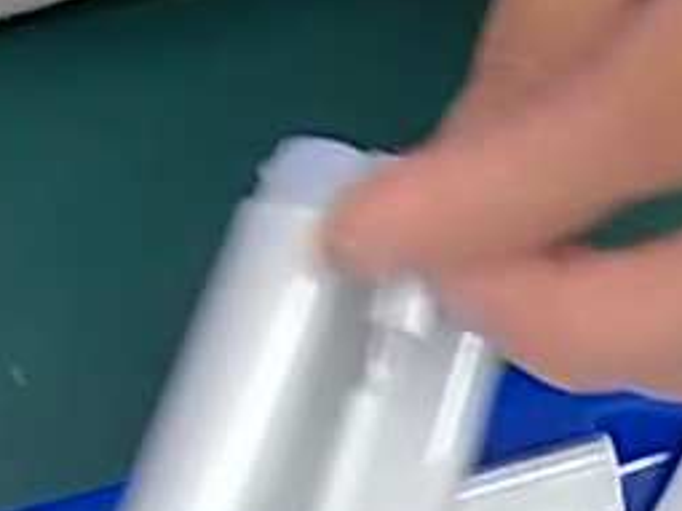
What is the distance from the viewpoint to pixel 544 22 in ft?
0.731

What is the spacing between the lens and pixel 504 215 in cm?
19.9

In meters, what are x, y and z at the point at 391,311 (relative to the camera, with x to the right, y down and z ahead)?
(0.006, 0.007, 0.213)

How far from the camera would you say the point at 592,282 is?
201 millimetres

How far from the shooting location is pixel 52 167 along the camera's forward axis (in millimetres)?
369

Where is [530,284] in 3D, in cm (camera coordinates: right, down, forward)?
(2.3, 0.4, 20.5)

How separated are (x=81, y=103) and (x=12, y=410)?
0.069 metres

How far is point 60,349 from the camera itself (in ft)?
1.179

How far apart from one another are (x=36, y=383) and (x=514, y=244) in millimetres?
179

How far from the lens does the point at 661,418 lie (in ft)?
1.098

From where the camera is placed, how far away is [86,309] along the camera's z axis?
1.188ft

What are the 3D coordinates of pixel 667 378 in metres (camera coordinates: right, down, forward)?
(0.039, 0.015, 0.200)

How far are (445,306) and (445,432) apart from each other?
0.021 meters

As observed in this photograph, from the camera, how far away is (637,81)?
0.633 feet

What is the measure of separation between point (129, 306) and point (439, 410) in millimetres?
150

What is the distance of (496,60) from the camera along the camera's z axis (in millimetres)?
226

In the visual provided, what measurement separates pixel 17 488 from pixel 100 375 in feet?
0.096
